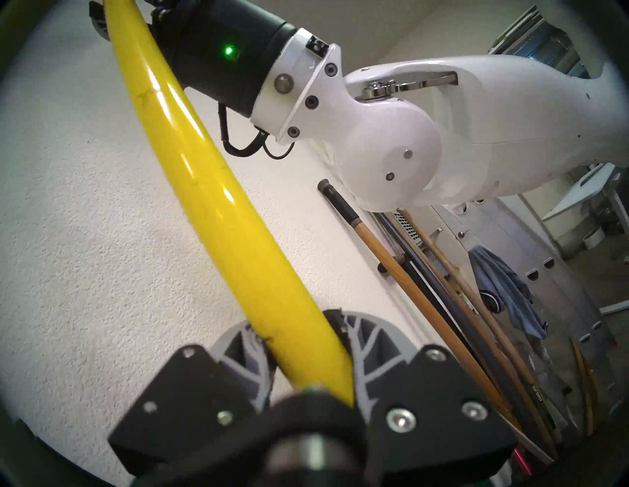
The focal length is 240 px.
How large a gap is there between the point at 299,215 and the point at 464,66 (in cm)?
44.2

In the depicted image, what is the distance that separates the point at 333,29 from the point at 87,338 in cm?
296.5

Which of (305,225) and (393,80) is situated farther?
(305,225)

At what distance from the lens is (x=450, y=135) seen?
0.156 m

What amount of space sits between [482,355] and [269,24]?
0.917 m

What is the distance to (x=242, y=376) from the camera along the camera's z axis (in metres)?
0.072

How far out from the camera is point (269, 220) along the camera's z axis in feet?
1.470

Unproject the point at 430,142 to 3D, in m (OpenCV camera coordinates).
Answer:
(0.076, -0.064, 0.146)

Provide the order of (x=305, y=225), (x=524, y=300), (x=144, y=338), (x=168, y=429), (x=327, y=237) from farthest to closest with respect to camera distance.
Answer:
(x=524, y=300)
(x=327, y=237)
(x=305, y=225)
(x=144, y=338)
(x=168, y=429)

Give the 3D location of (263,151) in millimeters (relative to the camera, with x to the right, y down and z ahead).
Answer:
(-131, -247, 633)

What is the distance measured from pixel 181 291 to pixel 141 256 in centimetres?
5.6

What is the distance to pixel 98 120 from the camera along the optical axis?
0.932 feet

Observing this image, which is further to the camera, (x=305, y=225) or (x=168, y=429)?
(x=305, y=225)

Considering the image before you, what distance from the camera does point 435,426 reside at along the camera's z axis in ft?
0.162

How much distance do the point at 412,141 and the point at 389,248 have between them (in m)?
0.724

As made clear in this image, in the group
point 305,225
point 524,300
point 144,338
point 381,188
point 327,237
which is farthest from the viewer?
point 524,300

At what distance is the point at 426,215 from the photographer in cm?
280.0

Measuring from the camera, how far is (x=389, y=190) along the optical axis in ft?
0.532

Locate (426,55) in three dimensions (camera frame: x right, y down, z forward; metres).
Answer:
(1.351, -2.222, 2.463)

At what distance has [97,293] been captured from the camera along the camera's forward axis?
0.181 metres

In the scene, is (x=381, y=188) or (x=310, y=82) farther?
(x=381, y=188)

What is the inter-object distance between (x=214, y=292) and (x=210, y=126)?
1.356ft

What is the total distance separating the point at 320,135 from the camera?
0.152m
